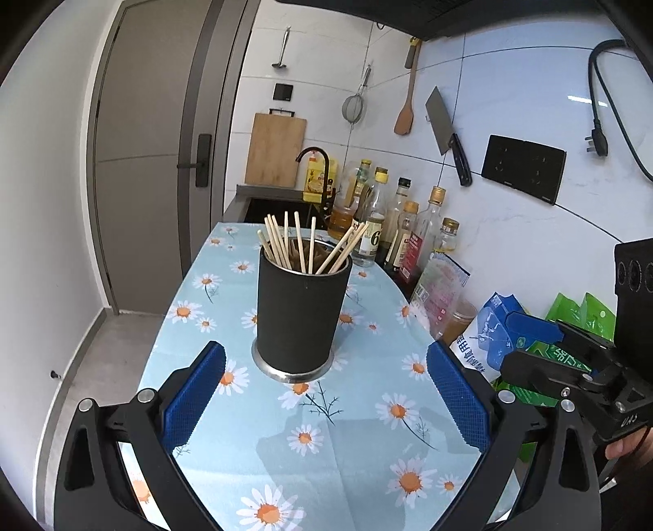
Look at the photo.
<question>At what distance from the camera does the surface at (x=226, y=117) appear?</question>
<answer>about 996 mm</answer>
<question>What's the depth of the surface at (x=194, y=246) in this frame?</question>
<answer>about 1303 mm</answer>
<question>What's the distance from my viewpoint to the surface at (x=410, y=246)?</question>
<answer>about 552 mm</answer>
<question>Please report the distance between the lens and the surface at (x=252, y=326).</question>
<answer>about 398 mm</answer>
<question>Camera-wise, the surface at (x=165, y=398) or the surface at (x=321, y=349), which is closer?</question>
<answer>the surface at (x=165, y=398)</answer>
